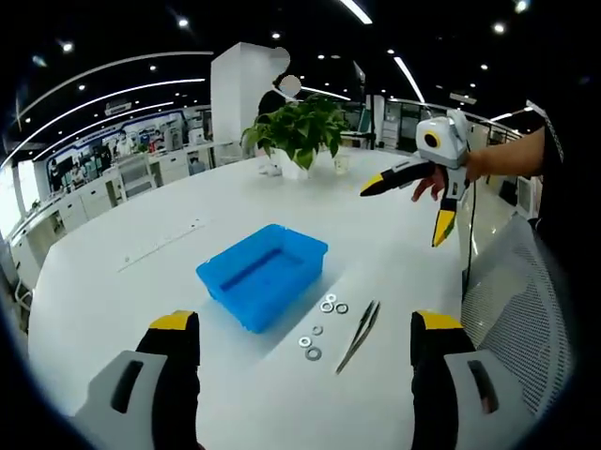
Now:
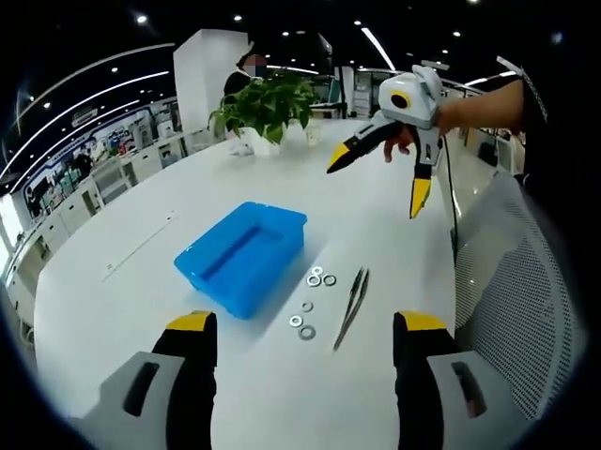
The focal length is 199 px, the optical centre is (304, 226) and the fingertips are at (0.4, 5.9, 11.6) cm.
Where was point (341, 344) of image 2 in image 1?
[345, 367]
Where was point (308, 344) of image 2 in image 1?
[314, 364]
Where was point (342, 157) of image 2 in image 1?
[374, 184]
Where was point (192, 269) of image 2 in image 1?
[212, 279]
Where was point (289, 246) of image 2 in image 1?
[308, 271]
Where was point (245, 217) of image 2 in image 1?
[269, 237]
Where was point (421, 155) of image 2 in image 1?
[448, 191]
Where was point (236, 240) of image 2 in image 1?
[257, 258]
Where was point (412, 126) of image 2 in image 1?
[443, 166]
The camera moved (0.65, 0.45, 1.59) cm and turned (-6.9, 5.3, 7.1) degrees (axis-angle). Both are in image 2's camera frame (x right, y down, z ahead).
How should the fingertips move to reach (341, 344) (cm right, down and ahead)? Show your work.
Same point in image 1: (345, 367)
Lens distortion: too large to triangulate
Depth ≈ 18.1 cm
Right of the camera ≈ 3.9 cm
Down from the camera ≈ 12.6 cm
Offset = (right, down, depth) − fingertips = (3.9, 12.6, 18.1) − (0.4, 5.9, 11.6) = (3.5, 6.7, 6.5) cm
Would closing now pinch that exact spot? no
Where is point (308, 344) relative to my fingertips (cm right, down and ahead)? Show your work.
Same point in image 1: (314, 364)
Lens distortion: too large to triangulate
Depth ≈ 18.4 cm
Right of the camera ≈ 0.4 cm
Down from the camera ≈ 12.6 cm
Offset = (right, down, depth) − fingertips = (0.4, 12.6, 18.4) − (0.4, 5.9, 11.6) = (0.0, 6.7, 6.8) cm
Would closing now pinch that exact spot? no
